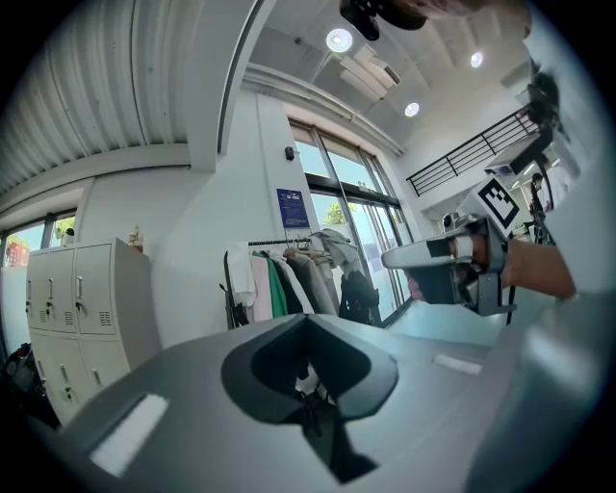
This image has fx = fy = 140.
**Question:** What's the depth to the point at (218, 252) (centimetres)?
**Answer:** 99.5 cm

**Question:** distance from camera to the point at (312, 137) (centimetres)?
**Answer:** 300.0 cm

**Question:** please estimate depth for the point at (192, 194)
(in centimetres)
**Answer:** 99.5 cm

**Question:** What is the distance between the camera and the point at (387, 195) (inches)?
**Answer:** 149.5 in

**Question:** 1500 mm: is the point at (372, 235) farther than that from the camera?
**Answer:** yes

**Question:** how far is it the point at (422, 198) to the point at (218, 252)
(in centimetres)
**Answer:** 647.9 cm

